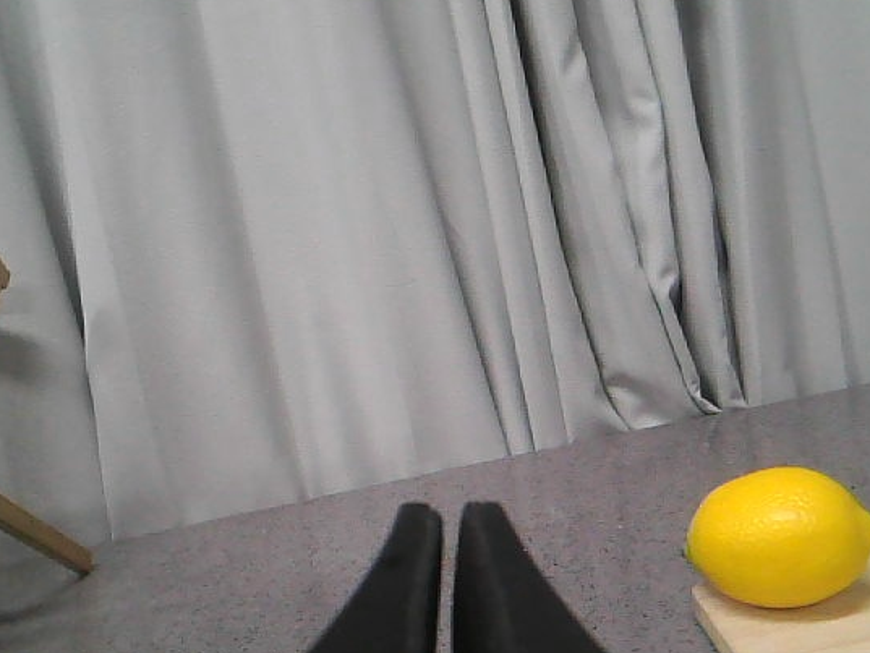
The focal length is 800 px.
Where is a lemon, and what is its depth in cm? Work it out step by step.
Pixel: (780, 535)
Opposite edges: (725, 593), (838, 481)
Size in the image = sqrt((838 - 725)**2 + (593 - 481)**2) = 159 px
Real size ~ 7.6 cm
Depth = focal length * real size / size in the image = 800 * 7.6 / 159 = 38.2 cm
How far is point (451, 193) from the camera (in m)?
0.74
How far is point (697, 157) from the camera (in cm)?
70.7
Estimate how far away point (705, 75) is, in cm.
72.1
